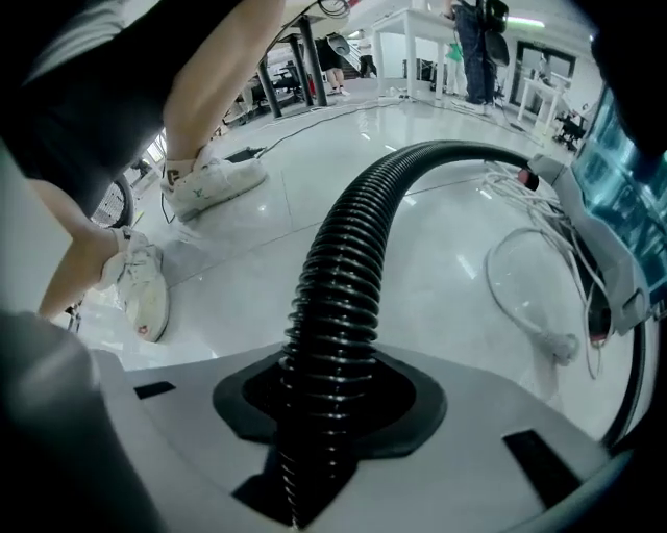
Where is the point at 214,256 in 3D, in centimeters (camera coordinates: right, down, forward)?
(-18.6, -0.8, 22.3)

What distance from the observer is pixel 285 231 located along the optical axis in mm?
218

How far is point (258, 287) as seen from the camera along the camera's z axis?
6.92 inches

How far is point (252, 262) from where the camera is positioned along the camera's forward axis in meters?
0.20

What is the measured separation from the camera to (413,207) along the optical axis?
0.20 meters

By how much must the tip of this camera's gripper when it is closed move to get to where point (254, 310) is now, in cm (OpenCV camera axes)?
(-7.5, 0.1, 5.4)

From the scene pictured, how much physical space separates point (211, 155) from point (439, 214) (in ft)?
1.47

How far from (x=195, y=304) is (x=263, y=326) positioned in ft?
0.41

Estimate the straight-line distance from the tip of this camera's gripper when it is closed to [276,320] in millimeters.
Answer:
65

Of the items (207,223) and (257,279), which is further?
(207,223)

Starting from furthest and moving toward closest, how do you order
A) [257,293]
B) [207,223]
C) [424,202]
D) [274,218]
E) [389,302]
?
[207,223]
[274,218]
[424,202]
[257,293]
[389,302]

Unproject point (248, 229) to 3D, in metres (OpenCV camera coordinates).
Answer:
(-0.131, -0.052, 0.239)

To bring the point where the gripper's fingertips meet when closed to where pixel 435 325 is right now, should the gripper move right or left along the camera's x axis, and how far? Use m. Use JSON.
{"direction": "right", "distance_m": 0.105}

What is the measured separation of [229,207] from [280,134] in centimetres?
55.4

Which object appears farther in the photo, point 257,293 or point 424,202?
point 424,202

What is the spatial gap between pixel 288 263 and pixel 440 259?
17.7 centimetres

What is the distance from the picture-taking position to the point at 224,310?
0.17 m

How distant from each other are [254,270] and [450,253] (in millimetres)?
239

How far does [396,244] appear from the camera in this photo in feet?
0.58

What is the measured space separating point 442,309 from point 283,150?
0.56 m

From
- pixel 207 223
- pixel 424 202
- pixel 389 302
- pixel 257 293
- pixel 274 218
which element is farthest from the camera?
pixel 207 223

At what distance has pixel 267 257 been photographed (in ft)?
0.65

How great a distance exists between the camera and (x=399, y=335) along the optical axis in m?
0.13

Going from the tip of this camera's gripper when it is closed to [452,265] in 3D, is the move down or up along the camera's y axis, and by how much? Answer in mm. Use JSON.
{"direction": "up", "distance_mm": 48}

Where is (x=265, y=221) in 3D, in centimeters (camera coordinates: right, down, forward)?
(-10.3, -6.5, 24.1)

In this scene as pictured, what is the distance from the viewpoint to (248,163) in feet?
0.95

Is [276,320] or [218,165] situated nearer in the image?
[276,320]
